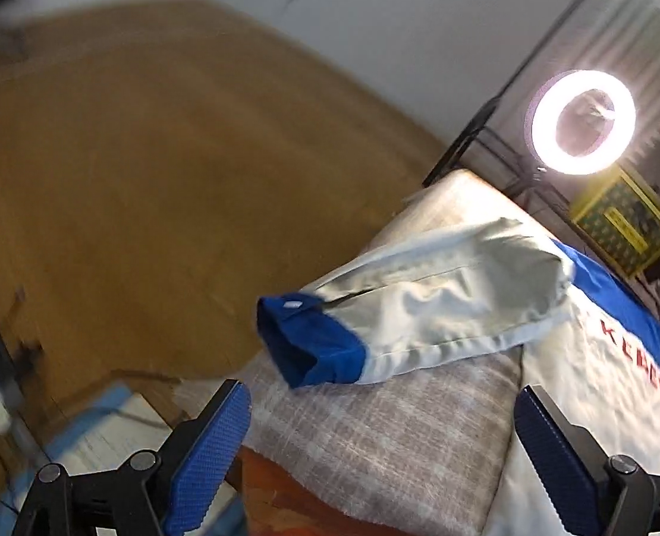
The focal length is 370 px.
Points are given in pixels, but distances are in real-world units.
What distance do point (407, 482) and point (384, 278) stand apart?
0.691ft

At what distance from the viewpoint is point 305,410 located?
272mm

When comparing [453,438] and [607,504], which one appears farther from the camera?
[453,438]

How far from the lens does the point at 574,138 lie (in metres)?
0.655

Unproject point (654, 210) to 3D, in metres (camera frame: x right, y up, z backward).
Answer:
(1.098, 0.227, -0.889)

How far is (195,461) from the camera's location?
0.076 m

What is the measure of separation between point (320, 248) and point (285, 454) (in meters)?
0.632

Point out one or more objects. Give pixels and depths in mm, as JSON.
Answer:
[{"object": "blue cuff", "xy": [312, 343], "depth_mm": 301}, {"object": "checked bed", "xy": [377, 447], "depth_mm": 259}]

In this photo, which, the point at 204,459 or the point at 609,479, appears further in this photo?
the point at 204,459

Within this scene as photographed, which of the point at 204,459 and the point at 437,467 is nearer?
the point at 204,459

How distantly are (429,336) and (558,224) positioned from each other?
41.44 inches

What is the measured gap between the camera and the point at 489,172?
3.968ft

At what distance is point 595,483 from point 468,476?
25.1 centimetres

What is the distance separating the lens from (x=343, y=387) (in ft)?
0.947

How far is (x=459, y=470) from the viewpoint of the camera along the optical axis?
26.5 cm

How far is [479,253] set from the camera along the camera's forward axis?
48.9 cm

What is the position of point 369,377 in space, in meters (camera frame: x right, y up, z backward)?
(0.032, -0.091, -0.298)

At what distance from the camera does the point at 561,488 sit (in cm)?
6.9
